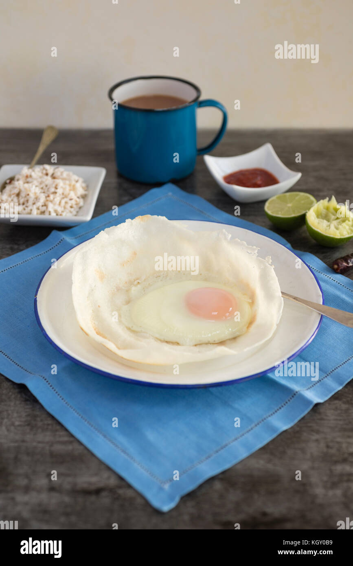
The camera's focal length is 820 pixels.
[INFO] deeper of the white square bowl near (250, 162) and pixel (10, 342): white square bowl near (250, 162)
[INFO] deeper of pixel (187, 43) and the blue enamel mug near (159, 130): pixel (187, 43)
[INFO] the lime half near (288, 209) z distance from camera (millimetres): 699
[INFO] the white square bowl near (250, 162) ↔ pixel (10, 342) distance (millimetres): 325
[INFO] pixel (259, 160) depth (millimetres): 788
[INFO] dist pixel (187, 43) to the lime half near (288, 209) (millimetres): 254
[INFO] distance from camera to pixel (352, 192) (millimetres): 766
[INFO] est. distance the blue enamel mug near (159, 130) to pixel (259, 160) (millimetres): 109
